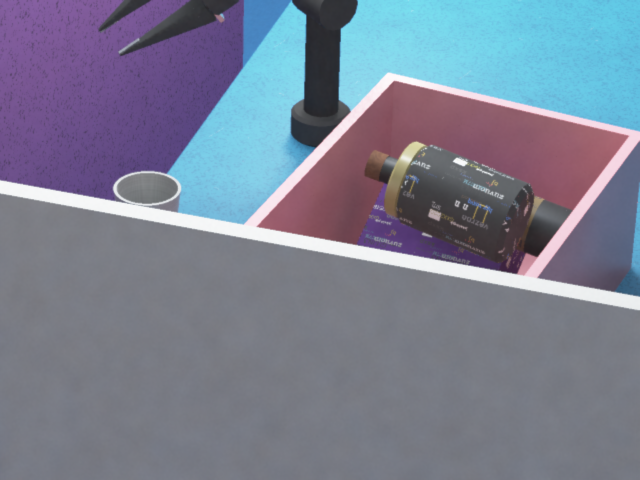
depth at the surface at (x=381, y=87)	3.05 m.
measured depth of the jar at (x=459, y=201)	2.82 m.
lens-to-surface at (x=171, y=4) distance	3.95 m.
